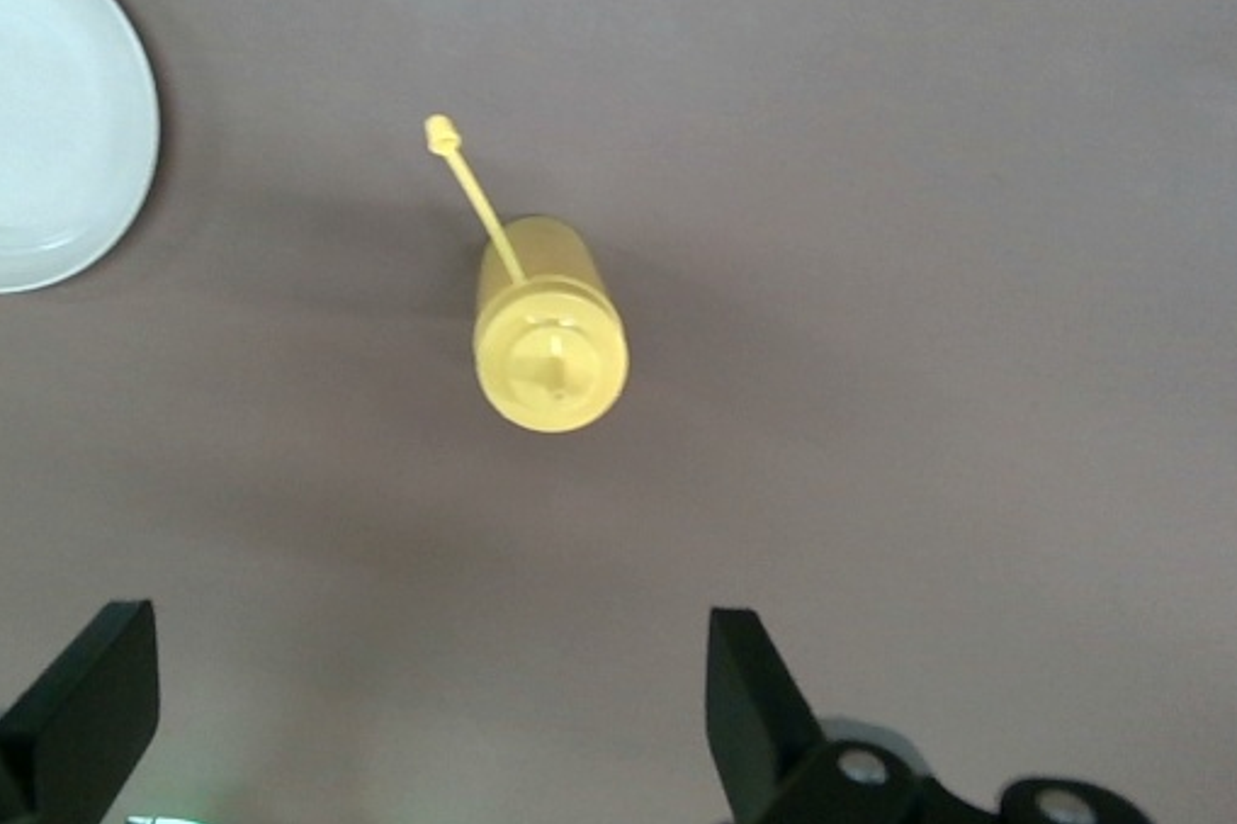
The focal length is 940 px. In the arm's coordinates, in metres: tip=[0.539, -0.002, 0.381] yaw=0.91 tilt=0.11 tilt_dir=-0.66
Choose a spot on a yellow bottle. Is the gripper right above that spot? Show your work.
Yellow bottle: at (552, 363)
Where the gripper would land: (475, 240)
Error right in the picture ≈ 0.033 m
Error up in the picture ≈ -0.020 m
Picture right, in the arm's axes = (cos(yaw), sin(yaw)) = (cos(0.91), sin(0.91)) = (0.614, 0.790)
Picture up, in the arm's axes = (-sin(yaw), cos(yaw)) = (-0.790, 0.614)
Move = error right × picture right + error up × picture up = 0.033 × (0.614, 0.790) + (-0.020) × (-0.790, 0.614) = (0.036, 0.014) m
Target = tip + move = (0.539, -0.002) + (0.036, 0.014) = (0.575, 0.012) m
Length of the move = √(0.036² + 0.014²) = 0.039 m
Lined up (within 0.02 m)? 0.039 ≥ 0.02, so no
